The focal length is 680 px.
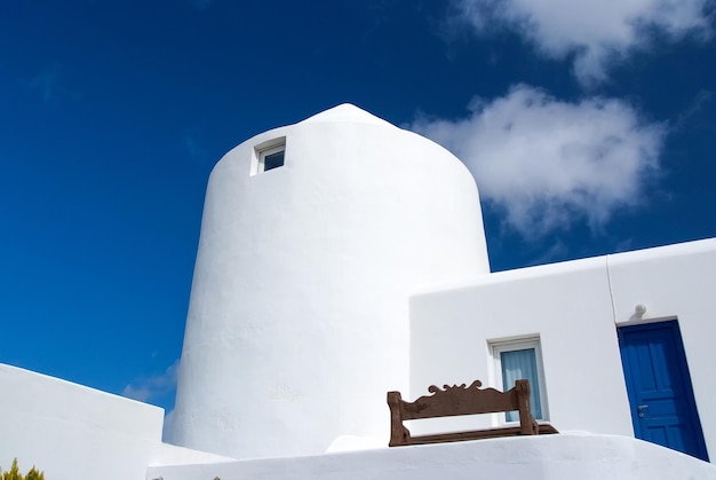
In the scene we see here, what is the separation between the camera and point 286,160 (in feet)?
40.1

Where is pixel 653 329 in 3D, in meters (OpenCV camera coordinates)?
(3.99, 1.20, 9.12)

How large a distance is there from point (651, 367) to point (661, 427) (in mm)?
782

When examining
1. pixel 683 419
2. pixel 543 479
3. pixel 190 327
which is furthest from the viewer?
pixel 190 327

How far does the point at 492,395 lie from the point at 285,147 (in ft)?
23.6

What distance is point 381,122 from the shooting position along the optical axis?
13.8m

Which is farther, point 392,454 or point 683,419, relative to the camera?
point 683,419

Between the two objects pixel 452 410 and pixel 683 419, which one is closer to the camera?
pixel 452 410

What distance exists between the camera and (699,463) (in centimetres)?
674

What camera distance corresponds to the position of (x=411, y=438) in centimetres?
697

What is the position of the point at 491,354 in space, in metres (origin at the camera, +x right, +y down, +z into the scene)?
(1.97, 1.69, 10.01)

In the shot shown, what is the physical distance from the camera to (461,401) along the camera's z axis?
6.78m

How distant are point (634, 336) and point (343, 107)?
7.80m

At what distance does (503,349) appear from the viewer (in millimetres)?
10055

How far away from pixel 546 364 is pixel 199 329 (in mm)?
5778

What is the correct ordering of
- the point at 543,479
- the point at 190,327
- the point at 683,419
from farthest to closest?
the point at 190,327, the point at 683,419, the point at 543,479

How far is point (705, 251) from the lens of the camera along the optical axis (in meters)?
9.12

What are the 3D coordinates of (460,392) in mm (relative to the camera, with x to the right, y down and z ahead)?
(1028, 1528, 6793)

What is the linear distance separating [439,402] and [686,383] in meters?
3.82

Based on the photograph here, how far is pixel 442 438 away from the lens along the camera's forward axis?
685 cm

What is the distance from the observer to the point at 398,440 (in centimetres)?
688

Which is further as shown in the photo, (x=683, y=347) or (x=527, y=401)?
(x=683, y=347)

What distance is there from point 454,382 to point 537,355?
1.24 m
